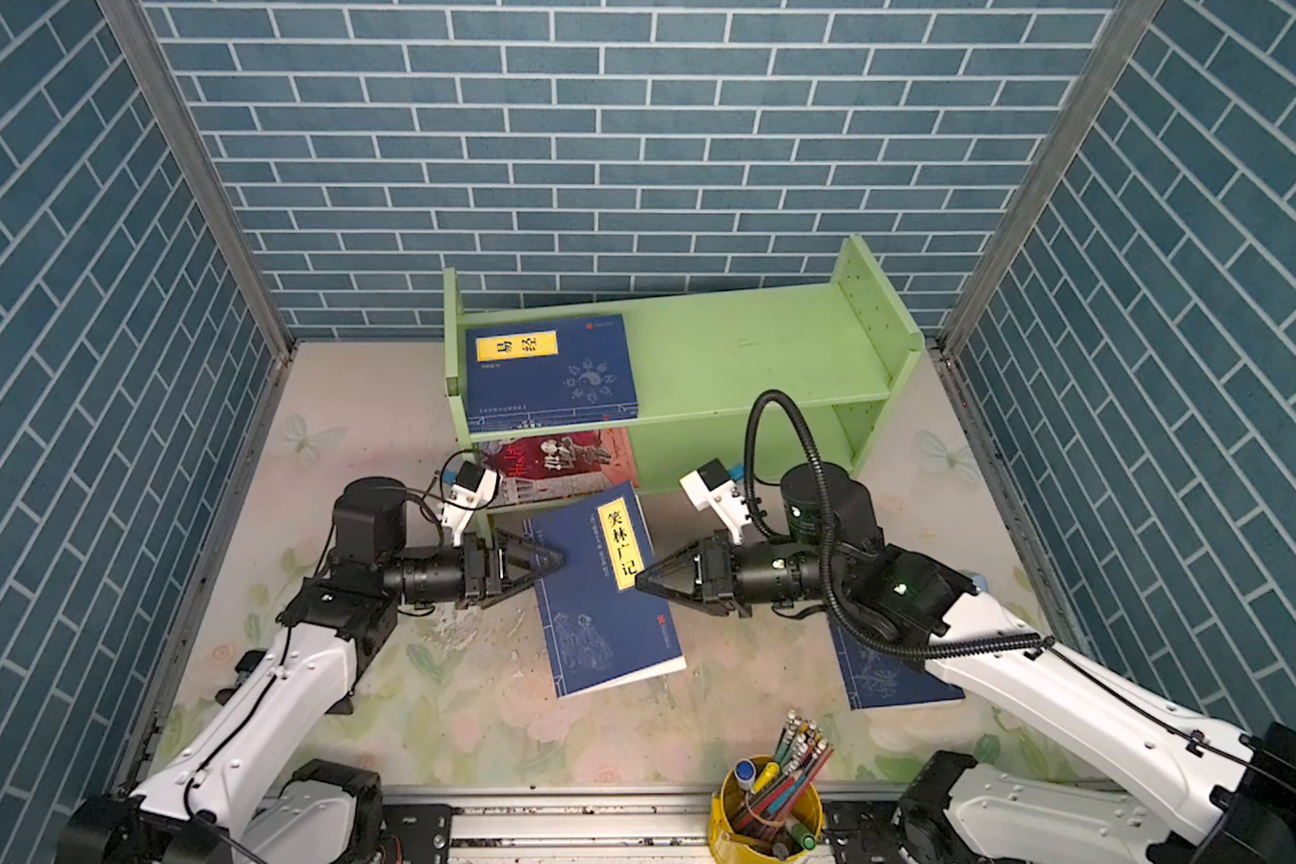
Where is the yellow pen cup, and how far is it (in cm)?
(765, 815), 69.0 cm
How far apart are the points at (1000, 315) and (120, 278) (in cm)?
128.1
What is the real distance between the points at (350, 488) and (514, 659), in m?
0.355
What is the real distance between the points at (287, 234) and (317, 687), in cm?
80.2
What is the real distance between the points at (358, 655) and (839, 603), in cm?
40.2
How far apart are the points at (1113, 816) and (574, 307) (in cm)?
70.4
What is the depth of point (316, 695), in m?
0.544
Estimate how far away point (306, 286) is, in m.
1.201
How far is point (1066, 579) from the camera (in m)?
0.993
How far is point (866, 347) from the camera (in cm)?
86.7
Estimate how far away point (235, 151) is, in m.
1.011
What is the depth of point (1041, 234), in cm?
105.4
